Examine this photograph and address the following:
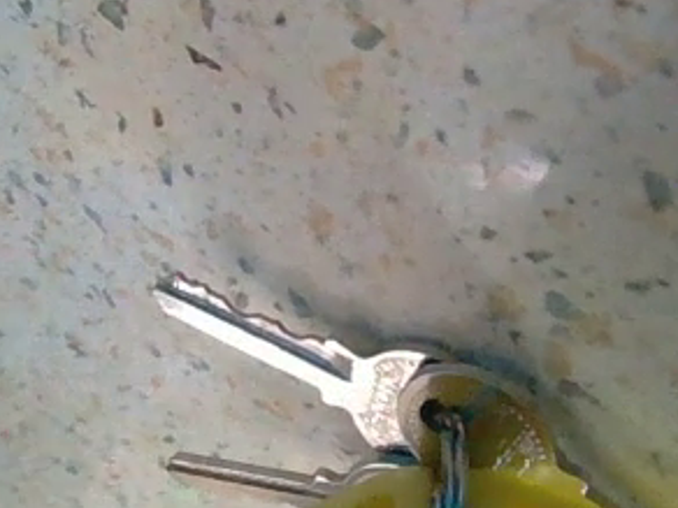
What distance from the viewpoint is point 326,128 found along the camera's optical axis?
0.271ft

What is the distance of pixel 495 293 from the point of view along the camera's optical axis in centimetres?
8.1

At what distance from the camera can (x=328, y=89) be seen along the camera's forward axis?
0.261 feet

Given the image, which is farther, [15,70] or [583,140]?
[15,70]

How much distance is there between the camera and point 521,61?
0.065m

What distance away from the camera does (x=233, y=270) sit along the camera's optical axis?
10.5 cm

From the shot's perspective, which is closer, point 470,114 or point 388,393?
point 470,114

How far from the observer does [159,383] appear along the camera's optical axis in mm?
132

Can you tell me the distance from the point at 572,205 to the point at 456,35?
0.016 meters

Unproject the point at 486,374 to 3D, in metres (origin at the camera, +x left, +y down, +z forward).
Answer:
(-0.014, 0.011, 0.086)

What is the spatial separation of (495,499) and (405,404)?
0.015 meters

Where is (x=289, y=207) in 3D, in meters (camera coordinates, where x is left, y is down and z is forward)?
(0.005, -0.005, 0.092)

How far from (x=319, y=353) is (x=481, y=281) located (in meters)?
0.028

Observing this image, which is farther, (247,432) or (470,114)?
(247,432)

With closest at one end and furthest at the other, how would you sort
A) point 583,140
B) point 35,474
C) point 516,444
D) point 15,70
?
1. point 583,140
2. point 516,444
3. point 15,70
4. point 35,474

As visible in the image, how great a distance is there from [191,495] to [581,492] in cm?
7.6

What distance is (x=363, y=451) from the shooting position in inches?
4.29

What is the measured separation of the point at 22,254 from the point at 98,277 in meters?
0.017

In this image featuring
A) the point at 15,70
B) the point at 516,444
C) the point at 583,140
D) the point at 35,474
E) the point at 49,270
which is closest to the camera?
the point at 583,140

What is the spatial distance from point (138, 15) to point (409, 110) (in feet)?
0.105

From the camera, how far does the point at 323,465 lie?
4.59 inches

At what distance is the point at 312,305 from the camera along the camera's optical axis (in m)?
0.099

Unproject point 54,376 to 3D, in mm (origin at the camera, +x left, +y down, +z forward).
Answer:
(45, 20, 154)
